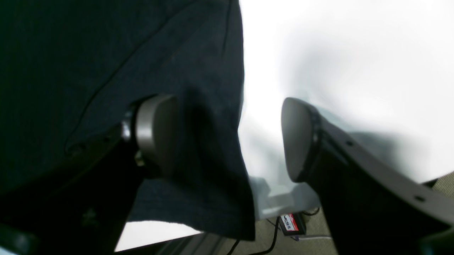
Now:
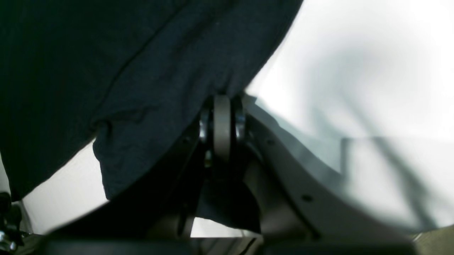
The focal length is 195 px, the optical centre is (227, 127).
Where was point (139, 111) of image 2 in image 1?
hidden
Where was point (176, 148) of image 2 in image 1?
on the gripper
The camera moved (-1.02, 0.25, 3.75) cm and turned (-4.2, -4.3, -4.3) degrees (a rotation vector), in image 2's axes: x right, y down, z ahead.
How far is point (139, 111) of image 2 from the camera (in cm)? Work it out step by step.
In image 1: hidden, so can't triangulate
Depth by eye ≈ 15.9 cm
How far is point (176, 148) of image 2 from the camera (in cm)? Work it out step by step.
In image 1: it moves with the camera, so can't triangulate
Depth by eye ≈ 8.0 cm
